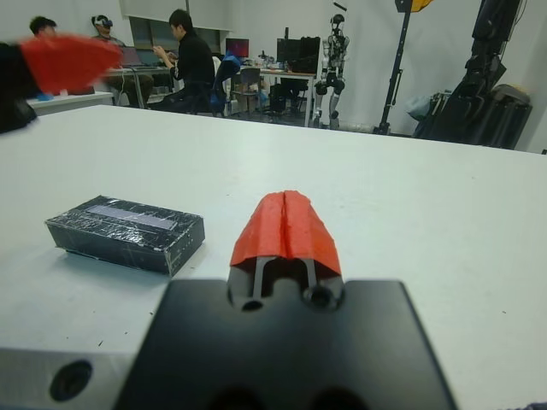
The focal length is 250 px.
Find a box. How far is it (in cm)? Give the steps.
Location: (125, 232)
Opposite edges: (53, 217), (197, 248)
Size in the image = √((197 − 53)² + (248 − 217)²) = 147 px
Actual size ≈ 12.0 cm
Distance from the camera = focal length × actual size ÷ size in the image = 250 × 12.0 ÷ 147 = 20.4 cm
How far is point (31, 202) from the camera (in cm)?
29.0
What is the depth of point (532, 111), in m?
2.250
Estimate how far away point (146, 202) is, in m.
0.300
